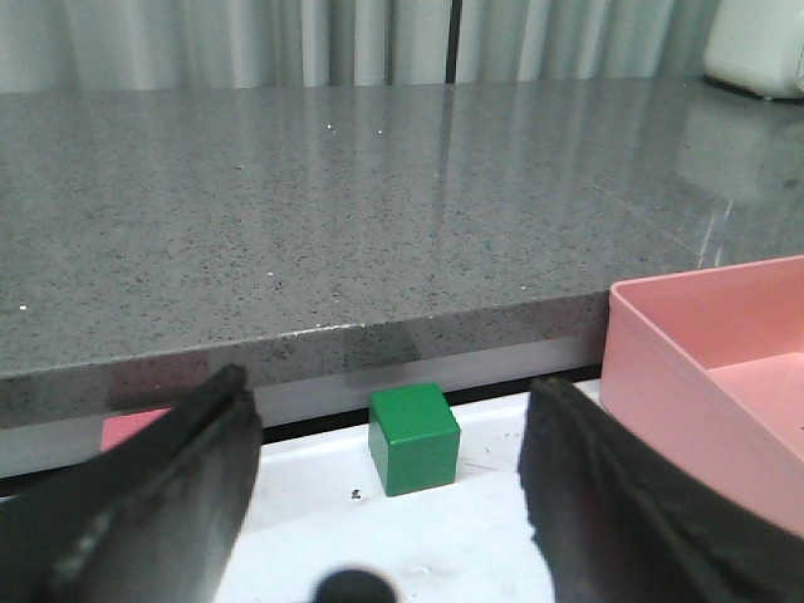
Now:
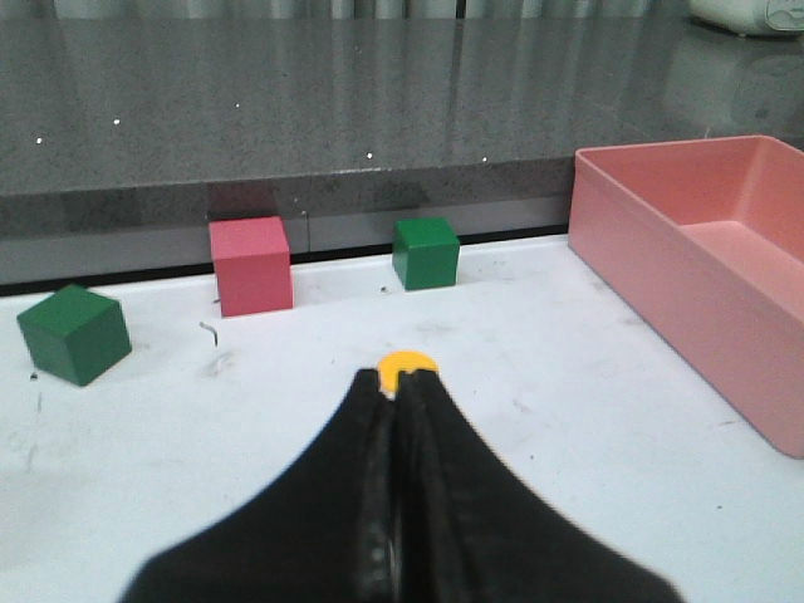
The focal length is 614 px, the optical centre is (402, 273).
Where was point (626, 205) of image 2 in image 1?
[692, 381]
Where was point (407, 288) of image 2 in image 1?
[389, 492]
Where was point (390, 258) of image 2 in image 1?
[365, 433]
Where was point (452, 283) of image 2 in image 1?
[451, 480]
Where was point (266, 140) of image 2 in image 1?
[198, 278]
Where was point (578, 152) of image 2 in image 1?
[613, 287]
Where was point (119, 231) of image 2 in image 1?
out of view
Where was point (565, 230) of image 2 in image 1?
[596, 376]
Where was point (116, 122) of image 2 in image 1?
[2, 255]
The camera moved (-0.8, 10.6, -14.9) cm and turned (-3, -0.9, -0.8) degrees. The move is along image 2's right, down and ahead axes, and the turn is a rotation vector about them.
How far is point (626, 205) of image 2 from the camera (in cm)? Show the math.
Same point in image 1: (692, 381)
Lens distortion: small
Without the rotation = (692, 381) rotated by (3, 0.9, 0.8) degrees = (700, 353)
Disparity in y = 353 - 205 = 148 px
Pixels from centre = 353 - 273 = 80 px
Depth = (focal length · move down - pixels from centre · move ahead) / disparity = (614 · 10.6 - 80 · (-14.9)) / 148 = (6508.4 - (-1192)) / 148 = 7700.4 / 148 = 52.0 cm
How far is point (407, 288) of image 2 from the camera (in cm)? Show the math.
Same point in image 1: (389, 492)
Lens distortion: small
Without the rotation = (389, 492) rotated by (3, 0.9, 0.8) degrees = (396, 456)
Disparity in y = 456 - 288 = 168 px
Pixels from centre = 456 - 273 = 183 px
Depth = (focal length · move down - pixels from centre · move ahead) / disparity = (614 · 10.6 - 183 · (-14.9)) / 168 = (6508.4 - (-2726.7)) / 168 = 9235.1 / 168 = 55.0 cm
